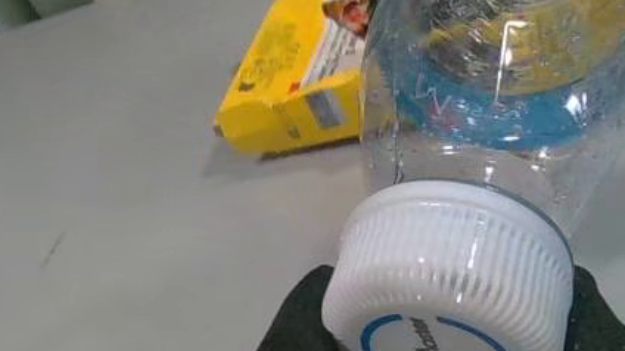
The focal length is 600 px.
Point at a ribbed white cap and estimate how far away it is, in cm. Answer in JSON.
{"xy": [450, 292], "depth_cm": 6.5}
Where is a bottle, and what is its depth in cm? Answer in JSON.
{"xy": [506, 56], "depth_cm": 10.1}
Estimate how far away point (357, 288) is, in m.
0.07
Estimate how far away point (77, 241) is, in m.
0.28
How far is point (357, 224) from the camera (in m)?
0.07
